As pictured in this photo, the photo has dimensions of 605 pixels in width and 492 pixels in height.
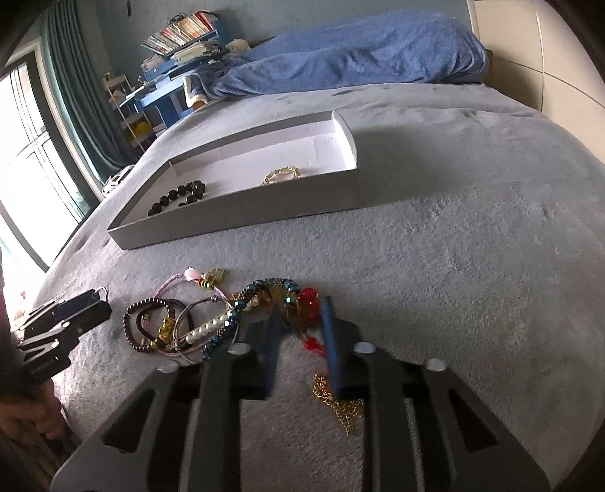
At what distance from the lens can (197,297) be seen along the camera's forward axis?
0.16 metres

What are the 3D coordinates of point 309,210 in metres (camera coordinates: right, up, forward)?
(0.009, 0.030, 0.189)

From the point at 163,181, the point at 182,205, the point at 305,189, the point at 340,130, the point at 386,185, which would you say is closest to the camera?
the point at 305,189

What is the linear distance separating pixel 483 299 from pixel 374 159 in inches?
7.49

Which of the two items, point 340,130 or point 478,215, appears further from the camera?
point 340,130

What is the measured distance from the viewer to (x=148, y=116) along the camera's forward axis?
1.63m

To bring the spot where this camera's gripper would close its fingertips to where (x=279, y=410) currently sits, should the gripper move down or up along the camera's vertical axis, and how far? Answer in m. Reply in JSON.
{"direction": "down", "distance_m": 0.043}

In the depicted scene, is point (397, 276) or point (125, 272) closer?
point (397, 276)

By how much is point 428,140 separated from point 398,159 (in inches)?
3.12

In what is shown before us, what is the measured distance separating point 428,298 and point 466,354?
0.134 feet

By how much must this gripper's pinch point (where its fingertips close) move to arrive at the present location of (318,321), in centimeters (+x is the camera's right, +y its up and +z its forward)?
(0.9, -0.3, -0.8)

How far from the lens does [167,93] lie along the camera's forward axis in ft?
3.85

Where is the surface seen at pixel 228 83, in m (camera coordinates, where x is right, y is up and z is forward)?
(-0.326, 0.755, 0.840)

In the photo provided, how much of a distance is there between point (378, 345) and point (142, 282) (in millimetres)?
210

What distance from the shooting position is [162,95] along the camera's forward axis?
3.843 ft

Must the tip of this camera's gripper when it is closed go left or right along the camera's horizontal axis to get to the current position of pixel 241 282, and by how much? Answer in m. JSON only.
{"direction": "left", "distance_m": 0.042}

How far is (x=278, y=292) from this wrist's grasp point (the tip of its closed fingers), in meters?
0.02

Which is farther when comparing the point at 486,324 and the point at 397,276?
the point at 397,276

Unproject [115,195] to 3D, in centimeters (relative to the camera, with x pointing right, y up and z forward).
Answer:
(-42.5, 12.3, 40.3)

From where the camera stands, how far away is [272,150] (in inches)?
12.17

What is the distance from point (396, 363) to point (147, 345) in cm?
16.1

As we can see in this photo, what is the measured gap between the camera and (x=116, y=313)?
166 mm

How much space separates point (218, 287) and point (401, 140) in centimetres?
27.9

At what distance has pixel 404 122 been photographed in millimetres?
310

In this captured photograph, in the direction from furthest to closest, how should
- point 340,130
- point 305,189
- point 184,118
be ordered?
1. point 184,118
2. point 340,130
3. point 305,189

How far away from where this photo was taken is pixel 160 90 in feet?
3.73

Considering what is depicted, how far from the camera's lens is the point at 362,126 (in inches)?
12.72
